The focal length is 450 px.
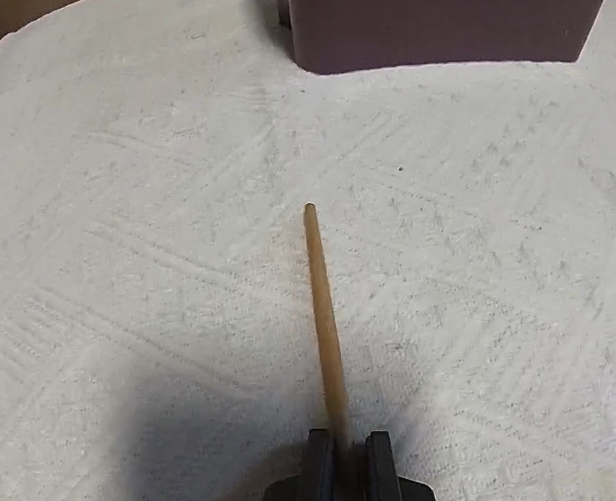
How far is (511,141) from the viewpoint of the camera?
0.19 metres

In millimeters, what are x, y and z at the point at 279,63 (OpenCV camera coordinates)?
(-16, -98, 224)

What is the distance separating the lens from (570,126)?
19.3cm

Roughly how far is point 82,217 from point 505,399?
17.4 centimetres

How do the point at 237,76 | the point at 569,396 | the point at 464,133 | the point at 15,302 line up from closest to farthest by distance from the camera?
the point at 569,396
the point at 15,302
the point at 464,133
the point at 237,76

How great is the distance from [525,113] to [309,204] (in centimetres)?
12.1

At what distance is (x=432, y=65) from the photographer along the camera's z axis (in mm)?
221

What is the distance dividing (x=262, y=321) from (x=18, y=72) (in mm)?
270

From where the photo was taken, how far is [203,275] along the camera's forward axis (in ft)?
0.51

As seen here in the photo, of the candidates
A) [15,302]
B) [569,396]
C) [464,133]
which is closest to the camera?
[569,396]

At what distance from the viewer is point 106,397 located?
0.13 meters

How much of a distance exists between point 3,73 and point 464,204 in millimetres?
318

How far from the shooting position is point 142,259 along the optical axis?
0.525ft

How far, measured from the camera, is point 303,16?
0.630 ft

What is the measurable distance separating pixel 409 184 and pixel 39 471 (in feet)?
0.56

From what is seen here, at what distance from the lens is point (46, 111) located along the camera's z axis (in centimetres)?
22.1

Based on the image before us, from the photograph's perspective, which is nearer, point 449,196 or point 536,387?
point 536,387

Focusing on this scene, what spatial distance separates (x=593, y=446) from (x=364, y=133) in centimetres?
15.0

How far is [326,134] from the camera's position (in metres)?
0.19

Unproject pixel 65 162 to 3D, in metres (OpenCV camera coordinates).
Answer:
(-0.117, -0.046, 0.195)

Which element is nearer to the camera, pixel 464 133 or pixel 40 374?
pixel 40 374

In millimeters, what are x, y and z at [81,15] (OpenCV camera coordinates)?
(-184, -197, 299)

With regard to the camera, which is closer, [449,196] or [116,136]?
[449,196]
